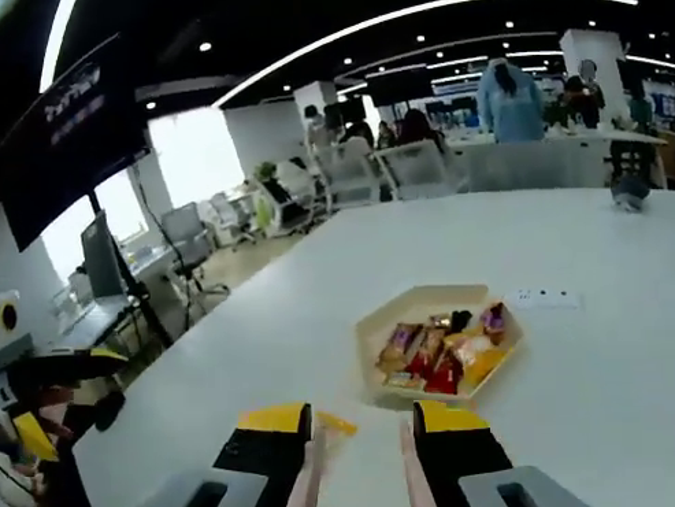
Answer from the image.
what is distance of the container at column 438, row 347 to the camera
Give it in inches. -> The camera is 12.2 inches from the container at column 438, row 347.
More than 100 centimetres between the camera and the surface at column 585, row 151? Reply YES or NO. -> YES
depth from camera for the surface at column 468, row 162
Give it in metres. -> About 0.924 metres from the camera.
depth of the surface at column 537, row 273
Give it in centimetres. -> The depth is 39.5 centimetres.
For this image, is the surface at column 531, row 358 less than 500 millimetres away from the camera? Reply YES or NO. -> YES
